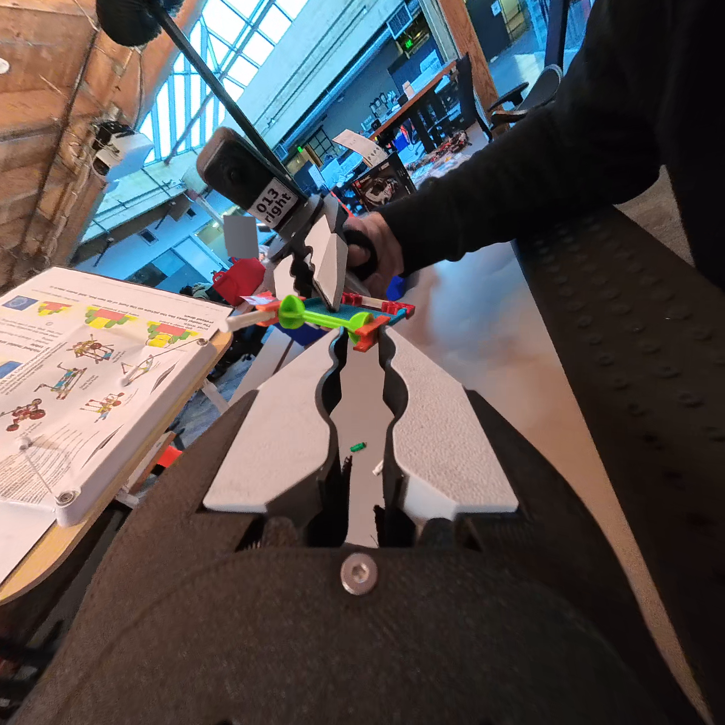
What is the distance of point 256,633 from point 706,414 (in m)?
0.226

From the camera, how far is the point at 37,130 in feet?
11.436

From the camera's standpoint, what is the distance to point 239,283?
8.657ft

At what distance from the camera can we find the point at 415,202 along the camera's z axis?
0.332 m

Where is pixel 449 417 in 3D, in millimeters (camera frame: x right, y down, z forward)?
(24, 15, 84)

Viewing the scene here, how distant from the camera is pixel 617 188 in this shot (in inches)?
12.17

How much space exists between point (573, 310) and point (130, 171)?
5371mm

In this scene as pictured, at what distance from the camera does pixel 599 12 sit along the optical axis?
0.771 ft

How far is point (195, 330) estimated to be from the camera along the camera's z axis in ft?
1.328

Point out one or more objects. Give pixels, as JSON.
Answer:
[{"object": "skylights", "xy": [188, 98]}]

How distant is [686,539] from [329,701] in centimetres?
18.1

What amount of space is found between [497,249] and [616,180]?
14.7cm

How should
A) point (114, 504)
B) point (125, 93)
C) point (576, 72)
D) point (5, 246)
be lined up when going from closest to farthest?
point (576, 72) → point (114, 504) → point (125, 93) → point (5, 246)

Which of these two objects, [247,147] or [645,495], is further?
[247,147]

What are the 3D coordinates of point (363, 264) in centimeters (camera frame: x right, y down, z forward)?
(0.1, -8.9, 27.8)

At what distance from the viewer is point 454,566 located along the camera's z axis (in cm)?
5.0

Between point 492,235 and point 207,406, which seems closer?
point 492,235

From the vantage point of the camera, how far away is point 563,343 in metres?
0.249
